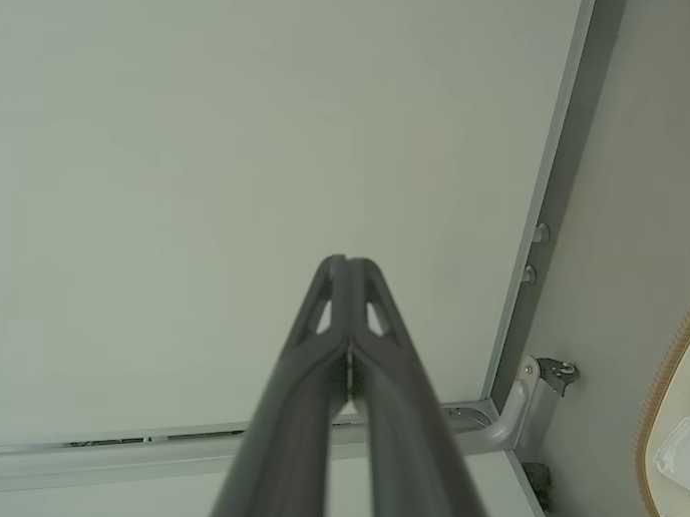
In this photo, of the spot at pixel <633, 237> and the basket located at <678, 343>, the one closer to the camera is the basket located at <678, 343>.
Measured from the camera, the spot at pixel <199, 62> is 60.4 centimeters away.
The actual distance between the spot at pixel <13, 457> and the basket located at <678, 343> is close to 97.2 centimeters.
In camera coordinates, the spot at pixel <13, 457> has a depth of 82.8 centimeters.
